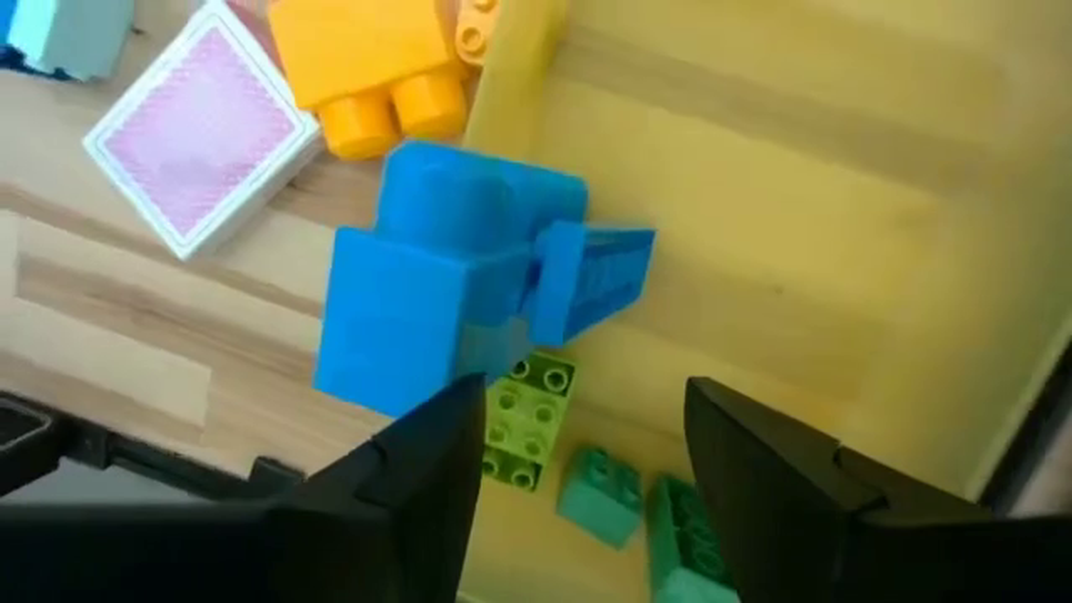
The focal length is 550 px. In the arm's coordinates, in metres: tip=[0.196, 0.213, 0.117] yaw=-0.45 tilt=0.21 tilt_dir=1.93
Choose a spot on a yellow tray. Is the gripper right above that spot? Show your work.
Yellow tray: pixel (804, 252)
Going straight down, the gripper lands at: (602, 323)
Gap right in the picture ≈ 0.080 m
Gap up in the picture ≈ 0.014 m
Picture right, in the arm's axes = (cos(yaw), sin(yaw)) = (cos(-0.45), sin(-0.45)) = (0.900, -0.435)
Picture up, in the arm's axes = (-sin(yaw), cos(yaw)) = (0.435, 0.900)
Move = gap right × picture right + gap up × picture up = 0.080 × (0.900, -0.435) + 0.014 × (0.435, 0.900) = (0.078, -0.022) m
New position = tip + move = (0.196, 0.213) + (0.078, -0.022) = (0.274, 0.191) m
Length of the move = √(0.078² + (-0.022)²) = 0.081 m
Lined up (within 0.02 m)? 0.081 ≥ 0.02, so no
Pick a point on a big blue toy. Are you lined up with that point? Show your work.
Big blue toy: pixel (454, 285)
Going straight down, the gripper lands at: (602, 323)
Gap right in the picture ≈ -0.026 m
Gap up in the picture ≈ 0.022 m
Picture right, in the arm's axes = (cos(yaw), sin(yaw)) = (cos(-0.45), sin(-0.45)) = (0.900, -0.435)
Picture up, in the arm's axes = (-sin(yaw), cos(yaw)) = (0.435, 0.900)
Move = gap right × picture right + gap up × picture up = -0.026 × (0.900, -0.435) + 0.022 × (0.435, 0.900) = (-0.014, 0.031) m
New position = tip + move = (0.196, 0.213) + (-0.014, 0.031) = (0.182, 0.244) m
Length of the move = √((-0.014)² + 0.031²) = 0.034 m
Lined up (within 0.02 m)? 0.034 ≥ 0.02, so no
